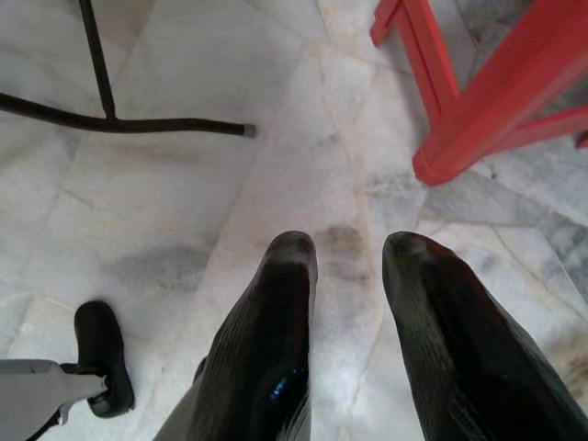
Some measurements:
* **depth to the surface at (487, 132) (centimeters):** 48.4
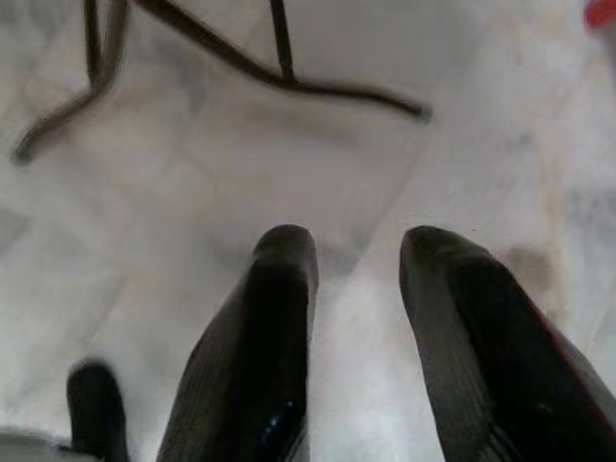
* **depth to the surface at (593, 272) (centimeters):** 67.8
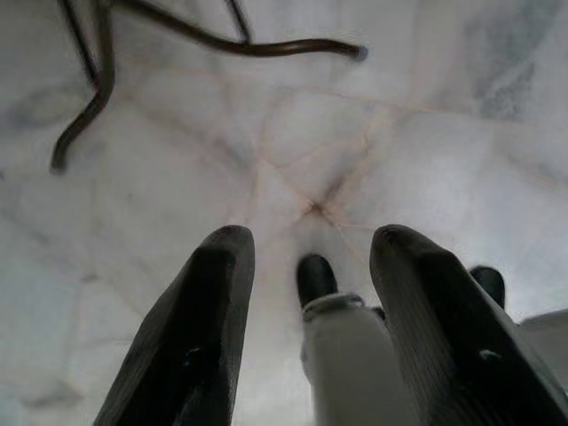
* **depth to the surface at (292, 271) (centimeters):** 68.0
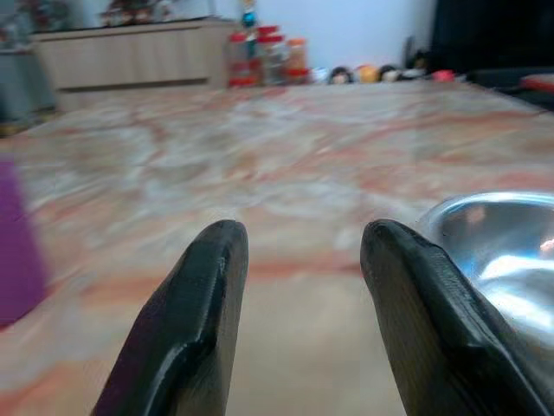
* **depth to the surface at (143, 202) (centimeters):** 34.4
